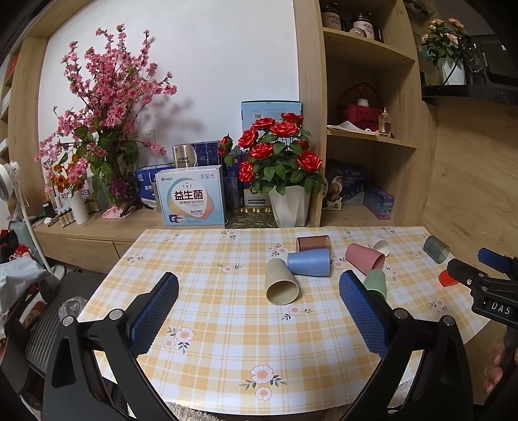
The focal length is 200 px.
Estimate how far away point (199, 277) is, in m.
0.499
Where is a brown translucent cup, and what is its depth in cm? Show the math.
Location: (313, 244)
Endpoints: (296, 244), (331, 244)
Span in the image = 331 − 296 = 35 px
True span ≈ 9.8 cm
Depth = focal length × true span / span in the image = 200 × 9.8 / 35 = 56.0 cm
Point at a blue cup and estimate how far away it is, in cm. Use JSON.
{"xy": [308, 262], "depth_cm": 47.1}
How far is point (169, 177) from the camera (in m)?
0.739
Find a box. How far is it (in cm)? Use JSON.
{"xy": [191, 199], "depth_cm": 77.9}
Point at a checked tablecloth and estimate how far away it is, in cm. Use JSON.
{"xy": [210, 350], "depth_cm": 30.8}
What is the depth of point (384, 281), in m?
0.380
